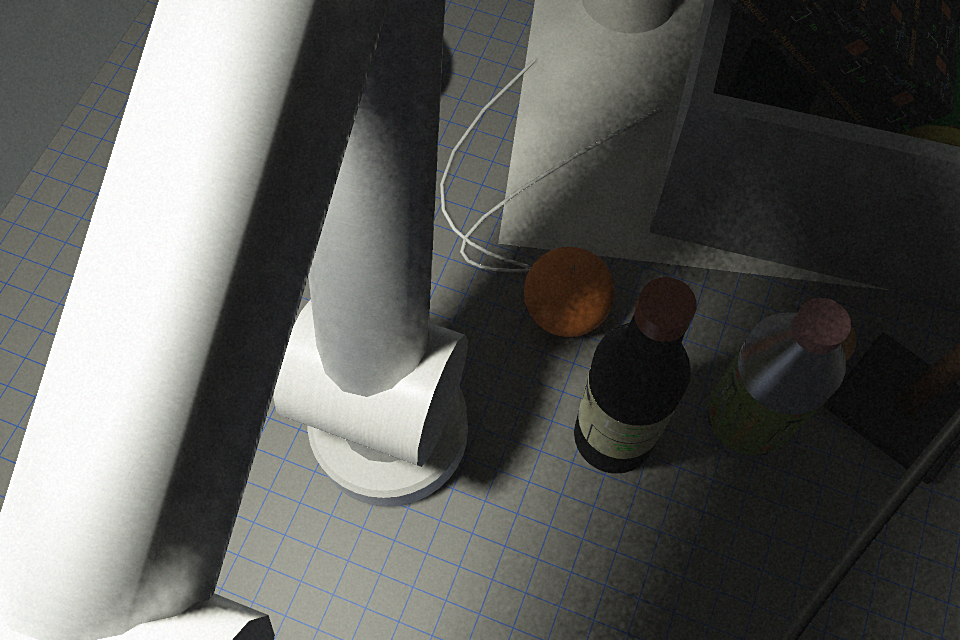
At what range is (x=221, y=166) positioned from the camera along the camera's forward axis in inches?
10.45

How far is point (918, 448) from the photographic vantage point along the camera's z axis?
679mm

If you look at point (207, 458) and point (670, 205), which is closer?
point (207, 458)

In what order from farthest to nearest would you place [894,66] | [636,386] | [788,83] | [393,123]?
[788,83]
[894,66]
[636,386]
[393,123]

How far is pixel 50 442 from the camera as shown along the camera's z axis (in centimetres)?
26.5

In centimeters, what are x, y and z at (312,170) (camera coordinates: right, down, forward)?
(-5.0, -4.5, 28.2)

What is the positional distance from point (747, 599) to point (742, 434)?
11.5 cm

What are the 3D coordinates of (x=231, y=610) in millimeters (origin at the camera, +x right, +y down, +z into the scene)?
(-76, 89, 286)

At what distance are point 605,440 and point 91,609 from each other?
41.5 cm

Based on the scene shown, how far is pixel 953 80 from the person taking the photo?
671 mm

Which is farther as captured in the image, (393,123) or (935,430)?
(935,430)

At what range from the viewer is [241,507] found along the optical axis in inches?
26.83

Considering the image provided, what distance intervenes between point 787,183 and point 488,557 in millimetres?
338

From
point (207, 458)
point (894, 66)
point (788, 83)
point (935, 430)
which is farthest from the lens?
point (788, 83)

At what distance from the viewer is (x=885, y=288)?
2.452ft

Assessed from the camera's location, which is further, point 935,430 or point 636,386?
point 935,430

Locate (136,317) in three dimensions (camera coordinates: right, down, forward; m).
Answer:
(-0.096, -0.001, 0.262)

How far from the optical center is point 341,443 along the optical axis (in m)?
0.664

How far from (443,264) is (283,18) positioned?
1.622 ft

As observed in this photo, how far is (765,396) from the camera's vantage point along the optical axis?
1.914ft

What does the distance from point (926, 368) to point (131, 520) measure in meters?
0.618

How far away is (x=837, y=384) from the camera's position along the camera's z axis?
57.6 cm

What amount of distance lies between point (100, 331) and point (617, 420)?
14.93 inches
